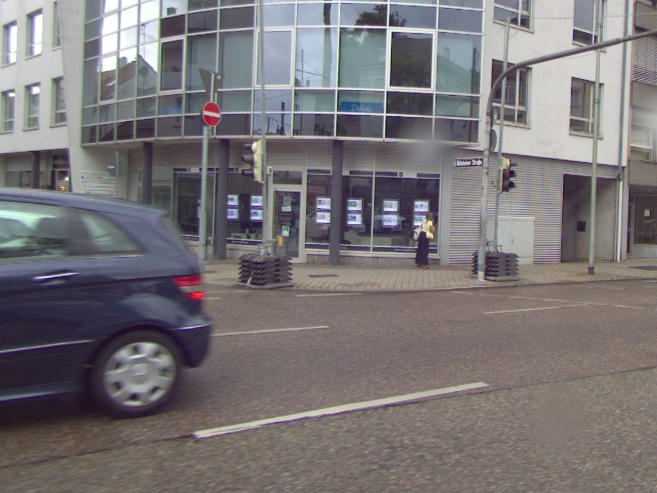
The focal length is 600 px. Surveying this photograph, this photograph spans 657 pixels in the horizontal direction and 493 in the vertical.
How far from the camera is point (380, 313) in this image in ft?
29.1

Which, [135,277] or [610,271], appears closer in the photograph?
[135,277]

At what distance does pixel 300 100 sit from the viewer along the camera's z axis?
675 inches

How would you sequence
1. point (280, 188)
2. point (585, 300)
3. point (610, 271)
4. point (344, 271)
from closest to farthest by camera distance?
1. point (585, 300)
2. point (344, 271)
3. point (610, 271)
4. point (280, 188)

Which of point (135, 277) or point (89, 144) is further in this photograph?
point (89, 144)

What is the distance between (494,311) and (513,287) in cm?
382

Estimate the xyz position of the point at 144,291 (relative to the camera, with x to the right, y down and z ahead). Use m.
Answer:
(-1.32, 0.31, 4.50)

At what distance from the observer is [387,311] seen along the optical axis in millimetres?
8968

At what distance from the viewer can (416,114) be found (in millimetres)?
16454

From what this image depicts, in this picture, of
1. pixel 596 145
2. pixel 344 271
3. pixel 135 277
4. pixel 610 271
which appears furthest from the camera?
pixel 596 145

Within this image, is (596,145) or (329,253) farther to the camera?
(596,145)

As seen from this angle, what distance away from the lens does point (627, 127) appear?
21.1m

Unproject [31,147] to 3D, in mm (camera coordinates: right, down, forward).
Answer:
(-12645, -4117, 26877)

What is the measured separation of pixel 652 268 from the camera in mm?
17528

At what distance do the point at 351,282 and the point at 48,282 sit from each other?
914cm

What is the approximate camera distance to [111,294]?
4.37m

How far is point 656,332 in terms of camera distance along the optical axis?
7500 millimetres

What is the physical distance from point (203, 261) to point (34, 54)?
25.5m

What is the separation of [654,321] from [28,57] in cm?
2673

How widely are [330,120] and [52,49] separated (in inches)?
566

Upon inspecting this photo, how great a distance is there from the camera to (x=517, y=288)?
12606 mm

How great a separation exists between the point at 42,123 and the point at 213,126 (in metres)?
11.3

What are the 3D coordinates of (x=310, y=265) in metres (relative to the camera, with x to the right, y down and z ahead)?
(-0.44, 0.48, 15.93)
